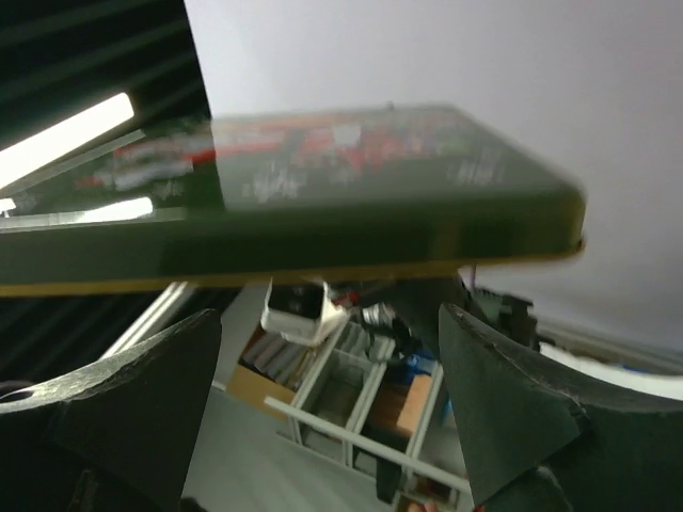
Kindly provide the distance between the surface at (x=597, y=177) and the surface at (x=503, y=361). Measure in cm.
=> 57.6 centimetres or so.
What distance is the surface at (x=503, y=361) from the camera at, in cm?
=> I'd say 9.1 centimetres.
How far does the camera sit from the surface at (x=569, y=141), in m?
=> That's 0.544 metres.
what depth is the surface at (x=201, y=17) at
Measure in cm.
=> The surface at (x=201, y=17) sits about 62.2 centimetres away.
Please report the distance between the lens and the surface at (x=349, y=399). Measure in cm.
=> Maybe 215.9 centimetres.
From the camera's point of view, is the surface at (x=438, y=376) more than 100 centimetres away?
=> yes
